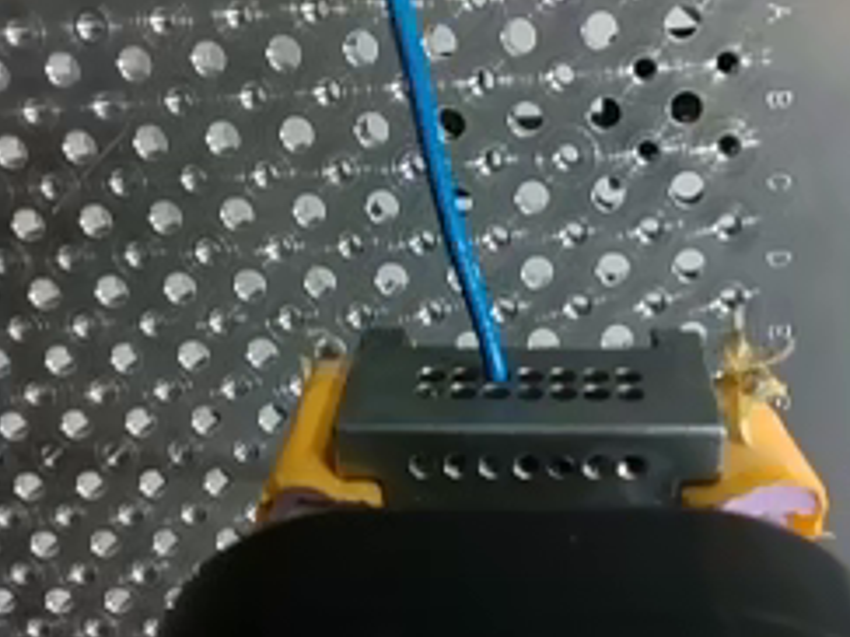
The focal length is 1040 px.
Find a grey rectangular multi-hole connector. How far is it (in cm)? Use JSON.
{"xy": [592, 432], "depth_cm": 11.4}
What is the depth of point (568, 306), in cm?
28.4
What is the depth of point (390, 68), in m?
0.267
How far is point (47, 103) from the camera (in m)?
0.280
